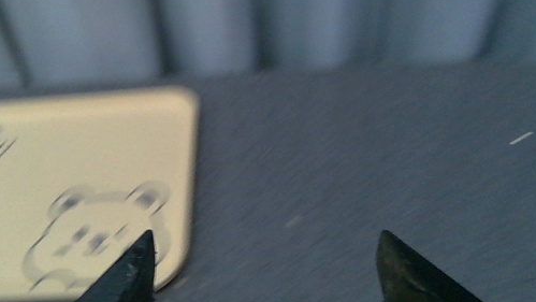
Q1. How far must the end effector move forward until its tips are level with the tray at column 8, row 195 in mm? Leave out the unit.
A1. 226

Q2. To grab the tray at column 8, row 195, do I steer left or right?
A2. left

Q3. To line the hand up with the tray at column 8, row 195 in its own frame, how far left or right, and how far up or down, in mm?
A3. 198 left, 155 down

